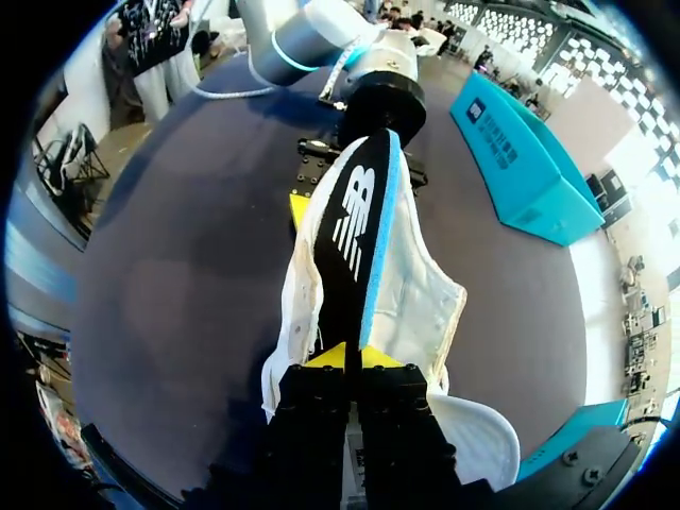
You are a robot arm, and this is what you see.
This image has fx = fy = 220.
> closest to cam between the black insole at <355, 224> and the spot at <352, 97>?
the black insole at <355, 224>
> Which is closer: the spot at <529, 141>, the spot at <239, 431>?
the spot at <239, 431>
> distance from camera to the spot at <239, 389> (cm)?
approx. 15.2 cm
